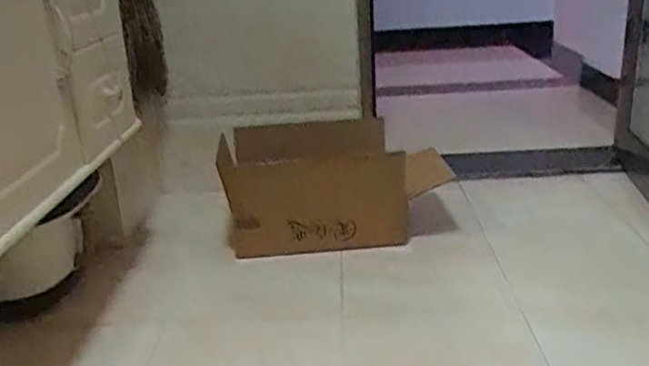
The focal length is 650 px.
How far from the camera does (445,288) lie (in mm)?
1051

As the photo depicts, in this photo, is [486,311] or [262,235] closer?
[486,311]

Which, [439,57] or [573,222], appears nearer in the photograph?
[573,222]

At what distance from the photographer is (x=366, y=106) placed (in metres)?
1.60

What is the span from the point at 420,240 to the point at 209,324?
0.42m

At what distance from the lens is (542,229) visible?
120.4 cm

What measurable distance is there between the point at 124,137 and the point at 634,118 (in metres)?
1.11

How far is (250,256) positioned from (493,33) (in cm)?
110.0

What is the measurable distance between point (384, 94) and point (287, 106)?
47.6 centimetres

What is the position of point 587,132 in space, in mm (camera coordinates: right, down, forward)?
(793, -152, 1954)

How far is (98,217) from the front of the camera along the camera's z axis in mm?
1135

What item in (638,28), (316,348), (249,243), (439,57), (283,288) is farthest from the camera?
(439,57)

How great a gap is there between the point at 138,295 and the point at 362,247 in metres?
0.41

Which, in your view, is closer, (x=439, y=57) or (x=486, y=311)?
(x=486, y=311)

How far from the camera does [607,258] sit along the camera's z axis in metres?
1.14

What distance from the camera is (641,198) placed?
1.32 m

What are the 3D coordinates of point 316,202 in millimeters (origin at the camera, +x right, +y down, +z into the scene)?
(-14, 35, 1157)

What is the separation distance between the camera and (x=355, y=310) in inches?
40.28

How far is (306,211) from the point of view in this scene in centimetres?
115.7

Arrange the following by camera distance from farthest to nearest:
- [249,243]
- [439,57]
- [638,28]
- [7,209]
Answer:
[439,57] > [638,28] > [249,243] > [7,209]

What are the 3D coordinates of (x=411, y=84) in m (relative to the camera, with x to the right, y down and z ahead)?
(0.231, -0.263, 1.728)

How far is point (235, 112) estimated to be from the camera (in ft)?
4.21

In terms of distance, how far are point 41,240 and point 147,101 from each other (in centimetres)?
26.8
